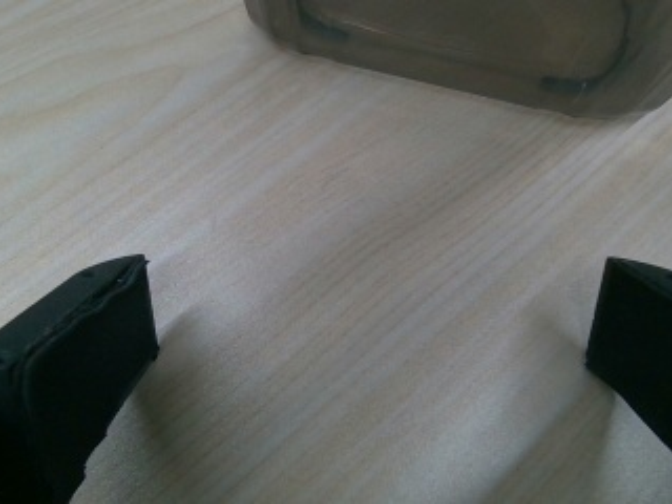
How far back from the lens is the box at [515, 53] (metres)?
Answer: ~0.139 m.
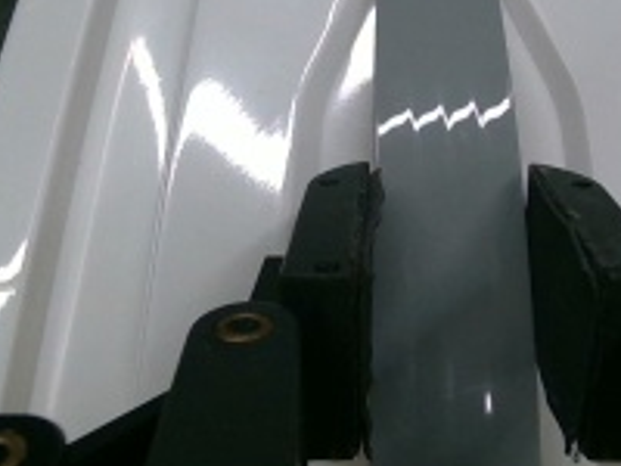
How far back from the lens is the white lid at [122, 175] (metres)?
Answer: ~0.122 m.
